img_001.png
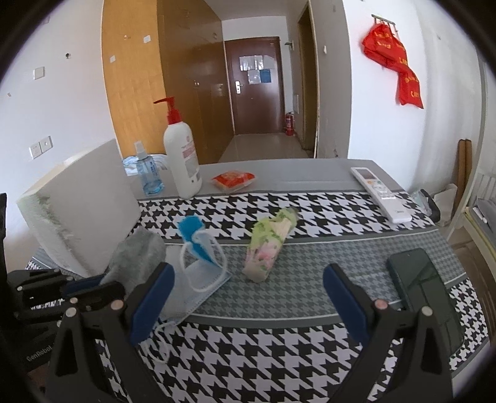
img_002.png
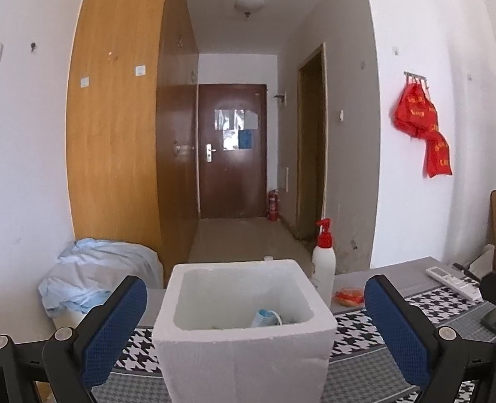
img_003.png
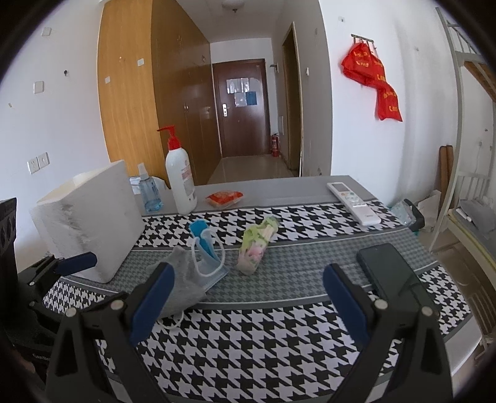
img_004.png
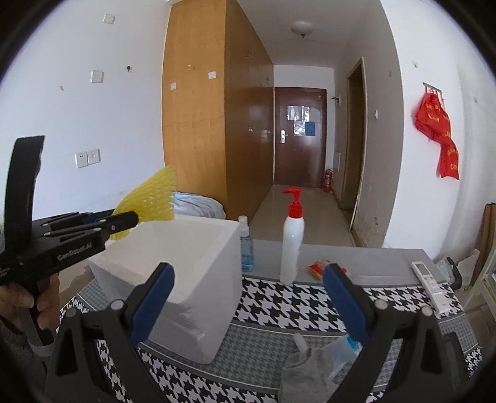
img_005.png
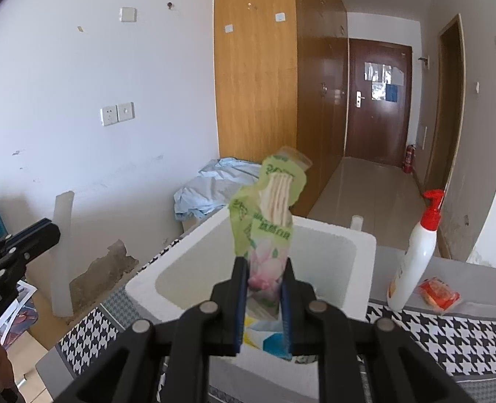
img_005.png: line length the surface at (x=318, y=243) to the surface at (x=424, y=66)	359 cm
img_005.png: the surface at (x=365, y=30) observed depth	239 cm
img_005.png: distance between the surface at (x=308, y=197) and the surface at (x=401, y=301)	161 cm
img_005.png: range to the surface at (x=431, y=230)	22 cm
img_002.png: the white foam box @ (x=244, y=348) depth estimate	21 cm
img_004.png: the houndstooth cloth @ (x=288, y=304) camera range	33 cm
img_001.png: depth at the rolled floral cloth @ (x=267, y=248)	19 cm
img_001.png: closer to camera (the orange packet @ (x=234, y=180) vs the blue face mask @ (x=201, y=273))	the blue face mask
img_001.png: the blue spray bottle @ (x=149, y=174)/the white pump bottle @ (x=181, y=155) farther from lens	the blue spray bottle
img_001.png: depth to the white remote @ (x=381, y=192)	29 cm
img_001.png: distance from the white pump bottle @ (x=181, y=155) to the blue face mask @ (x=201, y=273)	21 cm
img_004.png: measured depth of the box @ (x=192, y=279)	17 cm
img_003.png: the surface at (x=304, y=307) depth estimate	20 cm
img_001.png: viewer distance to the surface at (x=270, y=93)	311 cm
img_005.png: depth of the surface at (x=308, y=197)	183 cm
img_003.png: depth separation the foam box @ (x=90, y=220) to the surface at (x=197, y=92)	198 cm
